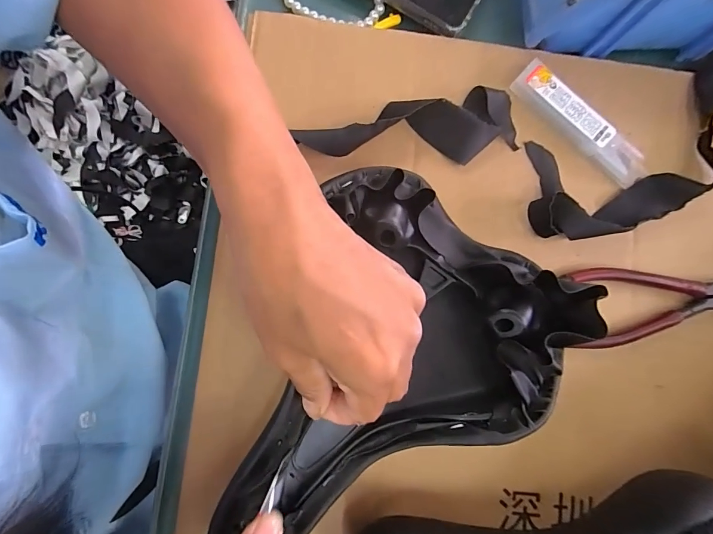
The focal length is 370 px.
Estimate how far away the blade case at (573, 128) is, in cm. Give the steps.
Edges: (521, 72), (641, 178)
True size ≈ 11.6 cm
Apparent size = √((641 − 521)² + (178 − 72)²) = 160 px
Distance from the camera = focal length × true size ÷ apparent size = 370 × 11.6 ÷ 160 = 26.8 cm
